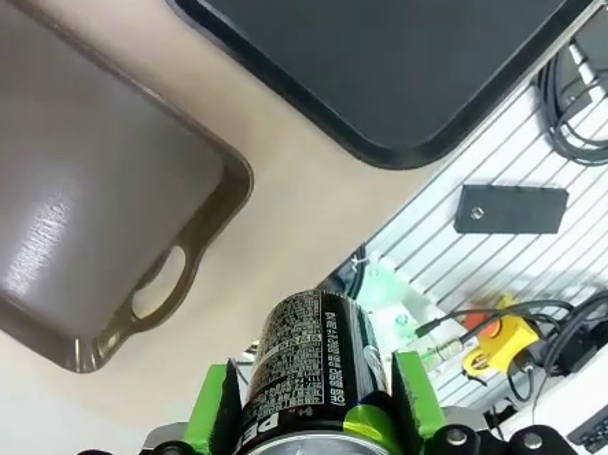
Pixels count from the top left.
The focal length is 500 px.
distance from the spot at pixel (153,420) to the spot at pixel (544,394) in cm? Round it.
61
Do you think the spot at pixel (433,217) or the spot at pixel (423,156) is closer to the camera?
spot at pixel (423,156)
What is the depth value of the spot at pixel (419,400) in cm? Round it.
12
I'd like the distance from the camera to the spot at pixel (544,394). Use cm. Round it.
73
Order the spot at pixel (515,208) and the spot at pixel (4,337) by distance to the camera: which is closest?
spot at pixel (4,337)
what is distance of the spot at pixel (153,420) to the camera
Use cm. Round it.
53
